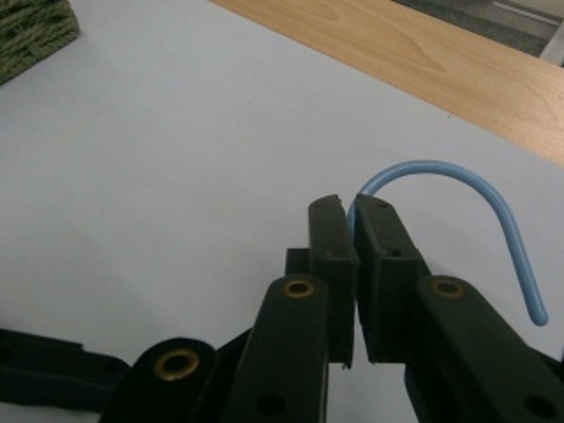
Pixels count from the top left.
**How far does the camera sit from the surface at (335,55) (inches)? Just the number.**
9.4

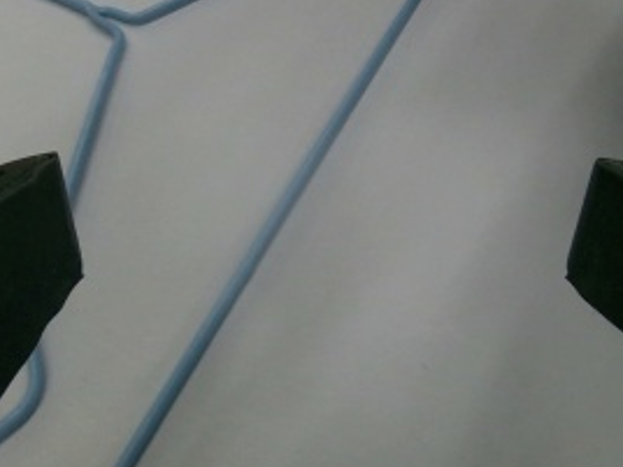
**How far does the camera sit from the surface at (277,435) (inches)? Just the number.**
6.1

